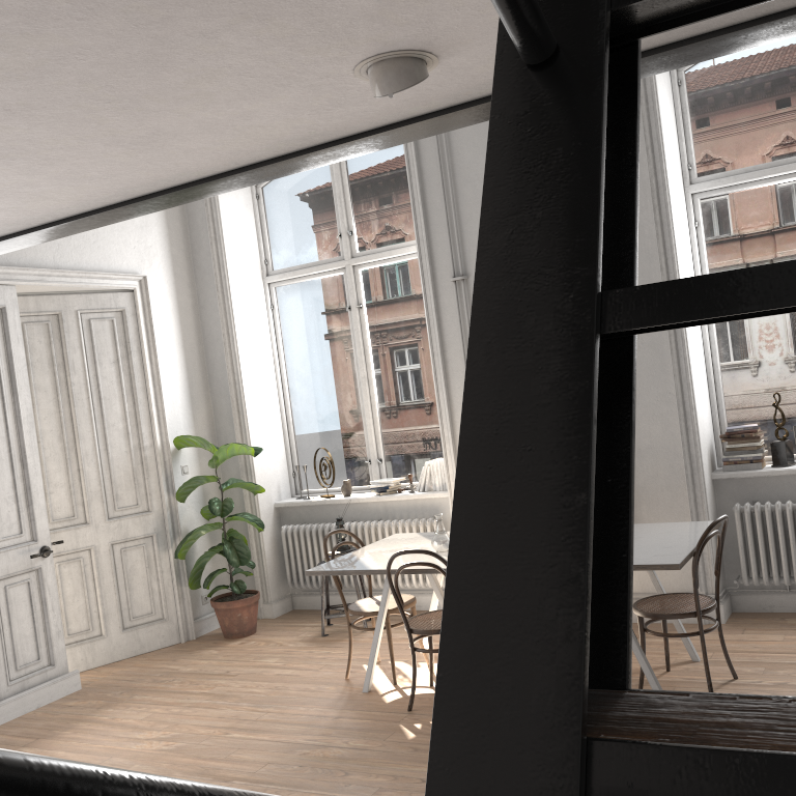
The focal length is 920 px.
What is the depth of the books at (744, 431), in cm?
614.8
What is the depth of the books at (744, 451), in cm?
615.7
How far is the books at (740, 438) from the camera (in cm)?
615.2
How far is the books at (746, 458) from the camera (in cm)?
614.7
